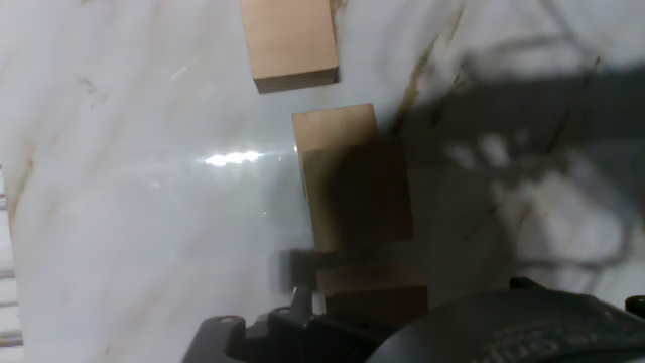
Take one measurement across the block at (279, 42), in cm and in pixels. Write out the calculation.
Physical size: about 4.9 cm
Endpoints: (248, 47), (333, 34)
Size in the image = sqrt((333 - 248)^2 + (47 - 34)^2) = 86 px
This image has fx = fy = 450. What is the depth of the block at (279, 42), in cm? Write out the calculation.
Distance from the camera = focal length * physical size / size in the image = 450 * 4.9 / 86 = 25.6 cm
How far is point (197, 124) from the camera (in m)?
0.30
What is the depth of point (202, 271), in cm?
30.6
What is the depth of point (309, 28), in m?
0.26
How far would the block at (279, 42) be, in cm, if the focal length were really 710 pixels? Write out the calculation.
Distance from the camera = focal length * physical size / size in the image = 710 * 4.9 / 86 = 40.5 cm
